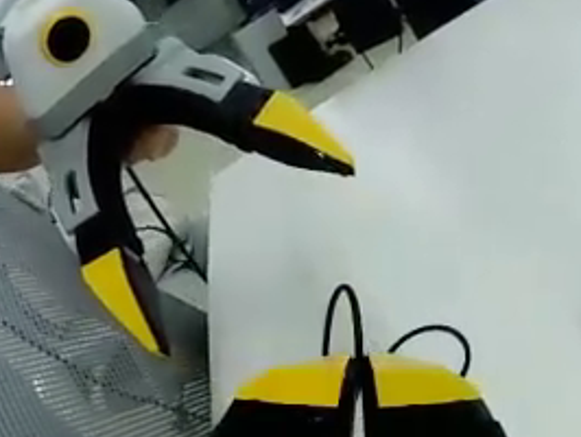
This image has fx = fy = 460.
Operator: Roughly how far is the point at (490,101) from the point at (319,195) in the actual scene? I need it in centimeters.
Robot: Somewhere around 15.7 centimetres.
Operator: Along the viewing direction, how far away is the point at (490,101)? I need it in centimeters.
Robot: Maybe 32.9 centimetres.
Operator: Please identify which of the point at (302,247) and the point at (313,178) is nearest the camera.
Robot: I'd say the point at (302,247).
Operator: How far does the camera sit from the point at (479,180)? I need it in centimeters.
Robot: 26.5 centimetres from the camera.
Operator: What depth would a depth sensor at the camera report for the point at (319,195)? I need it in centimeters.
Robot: That's 37.7 centimetres.
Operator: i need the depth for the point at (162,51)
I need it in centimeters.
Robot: Roughly 22.8 centimetres from the viewpoint.
